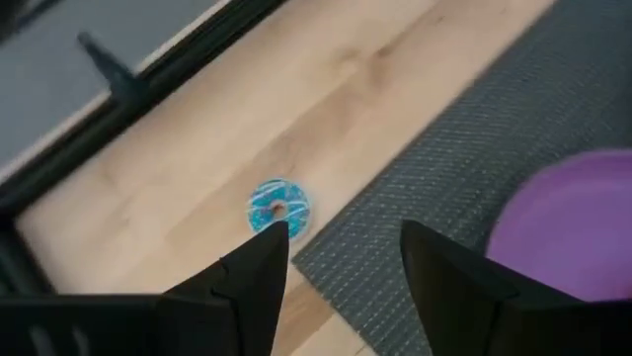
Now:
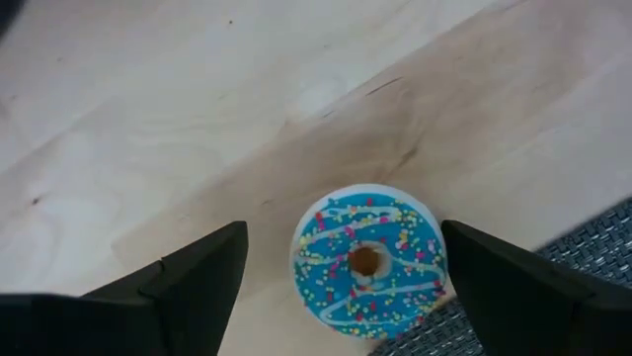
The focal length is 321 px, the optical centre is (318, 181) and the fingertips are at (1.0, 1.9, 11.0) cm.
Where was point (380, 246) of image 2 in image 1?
[281, 198]
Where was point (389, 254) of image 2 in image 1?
[286, 203]
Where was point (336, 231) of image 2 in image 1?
[262, 195]
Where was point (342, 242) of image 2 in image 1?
[265, 199]
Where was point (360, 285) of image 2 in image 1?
[276, 217]
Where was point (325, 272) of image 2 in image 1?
[259, 212]
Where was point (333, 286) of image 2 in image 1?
[263, 218]
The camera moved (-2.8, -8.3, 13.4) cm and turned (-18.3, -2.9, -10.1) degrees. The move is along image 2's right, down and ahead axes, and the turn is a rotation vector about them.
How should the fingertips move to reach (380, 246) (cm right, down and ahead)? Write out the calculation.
Match in image 1: (281, 198)
Lens distortion: small
Corrected for the turn = (281, 198) rotated by (18.3, 2.9, 10.1) degrees = (303, 88)
Shift in y = 88 - 246 = -158 px
Pixels from centre = 88 - 181 = -93 px
Depth = (focal length * move down - pixels from centre * move ahead) / shift = (321 * (-8.3) - (-93) * 13.4) / (-158) = (-2664.3 - (-1246.2)) / (-158) = -1418.1 / (-158) = 9.0 cm
Right of the camera = (x - centre x) * depth / focal length = (380 - 318) * 9.0 / 321 = 1.7 cm
Down from the camera = (y - centre y) * depth / focal length = (246 - 181) * 9.0 / 321 = 1.8 cm
From the fingertips = (right, down, depth) - fingertips = (1.7, 1.8, 9.0) - (1.0, 1.9, 11.0) = (0.7, -0.1, -2.0) cm
Between the fingers? yes
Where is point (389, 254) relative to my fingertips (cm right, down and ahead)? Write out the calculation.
Match in image 1: (286, 203)
Lens distortion: small
Corrected for the turn = (286, 203) rotated by (18.3, 2.9, 10.1) degrees = (307, 95)
Shift in y = 95 - 254 = -159 px
Pixels from centre = 95 - 181 = -86 px
Depth = (focal length * move down - pixels from centre * move ahead) / shift = (321 * (-8.3) - (-86) * 13.4) / (-159) = (-2664.3 - (-1152.4)) / (-159) = -1511.9 / (-159) = 9.5 cm
Right of the camera = (x - centre x) * depth / focal length = (389 - 318) * 9.5 / 321 = 2.1 cm
Down from the camera = (y - centre y) * depth / focal length = (254 - 181) * 9.5 / 321 = 2.2 cm
From the fingertips = (right, down, depth) - fingertips = (2.1, 2.2, 9.5) - (1.0, 1.9, 11.0) = (1.1, 0.3, -1.5) cm
Between the fingers? yes
